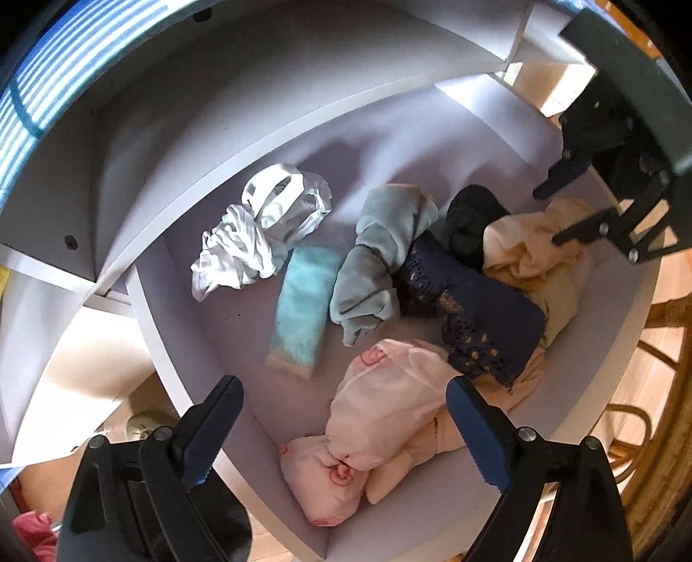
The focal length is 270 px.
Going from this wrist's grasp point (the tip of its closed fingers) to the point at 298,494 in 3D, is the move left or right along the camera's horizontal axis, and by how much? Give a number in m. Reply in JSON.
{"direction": "left", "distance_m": 0.034}

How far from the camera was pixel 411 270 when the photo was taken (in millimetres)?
211

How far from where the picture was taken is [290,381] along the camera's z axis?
10.02 inches

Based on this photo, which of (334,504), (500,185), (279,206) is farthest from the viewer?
(500,185)

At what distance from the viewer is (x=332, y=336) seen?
256mm

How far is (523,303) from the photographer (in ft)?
0.533

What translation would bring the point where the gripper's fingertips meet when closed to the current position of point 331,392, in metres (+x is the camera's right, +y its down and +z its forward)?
(-0.011, 0.056, 0.117)

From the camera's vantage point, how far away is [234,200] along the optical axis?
0.294 m

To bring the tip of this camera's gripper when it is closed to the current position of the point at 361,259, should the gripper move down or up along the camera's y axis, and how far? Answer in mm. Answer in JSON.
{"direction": "up", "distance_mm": 67}

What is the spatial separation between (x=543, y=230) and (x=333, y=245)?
0.678 ft

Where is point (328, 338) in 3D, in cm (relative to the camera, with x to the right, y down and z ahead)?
(-1.4, 3.8, 25.5)

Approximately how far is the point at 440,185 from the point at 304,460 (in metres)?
0.336

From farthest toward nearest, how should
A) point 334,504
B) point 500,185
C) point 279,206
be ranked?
point 500,185 → point 279,206 → point 334,504

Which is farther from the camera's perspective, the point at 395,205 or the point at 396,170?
the point at 396,170

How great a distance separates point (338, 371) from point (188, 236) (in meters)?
0.242

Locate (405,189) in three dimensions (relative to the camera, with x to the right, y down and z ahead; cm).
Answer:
(5.8, -10.2, 22.8)

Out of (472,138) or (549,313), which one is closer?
(549,313)

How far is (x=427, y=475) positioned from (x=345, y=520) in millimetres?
78

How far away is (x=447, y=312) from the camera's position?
0.183 m

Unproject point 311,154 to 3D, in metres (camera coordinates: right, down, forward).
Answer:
(-0.041, -0.189, 0.309)

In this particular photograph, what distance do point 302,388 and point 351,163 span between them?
27.3 cm

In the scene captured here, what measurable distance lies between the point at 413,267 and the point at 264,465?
0.667ft

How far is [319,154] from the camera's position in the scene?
0.310 metres

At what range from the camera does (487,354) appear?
155 millimetres

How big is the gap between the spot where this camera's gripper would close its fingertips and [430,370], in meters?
0.062

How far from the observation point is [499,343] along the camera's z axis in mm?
154
